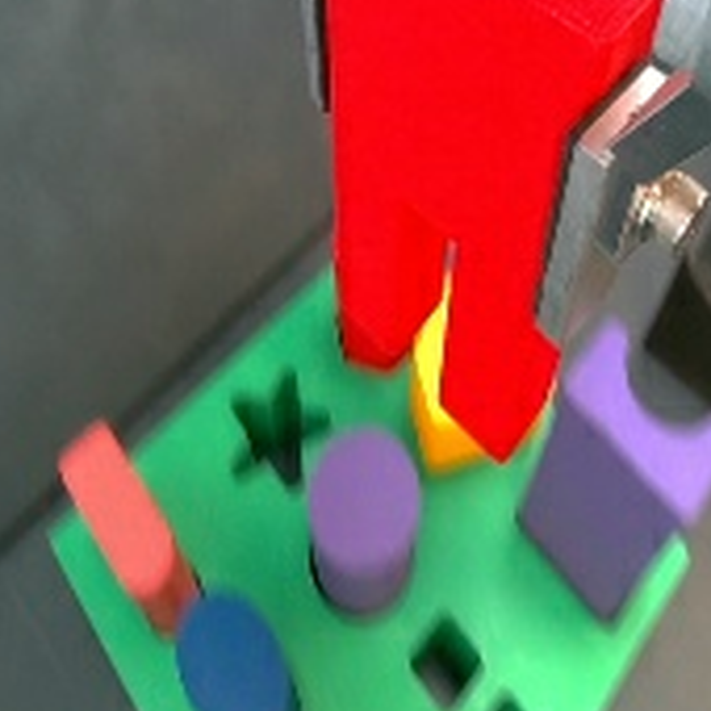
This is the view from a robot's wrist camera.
In this image, the spot at pixel (165,470) is behind the spot at pixel (416,106) by roughly 0.215 m.
The distance separating the spot at pixel (357,144) and the spot at pixel (416,106) is roughly 0.025 m.
The real-world distance between the spot at pixel (311,386) and the spot at pixel (165,399) is approximately 0.111 m.
The spot at pixel (650,491) and the spot at pixel (370,616) sit about 0.141 m from each other.
Out of the spot at pixel (357,144) and the spot at pixel (165,399), the one further from the camera is the spot at pixel (165,399).
The spot at pixel (370,616) has a depth from the camera of 0.317 m.
Looking through the camera, the spot at pixel (311,386) is about 0.370 m away.
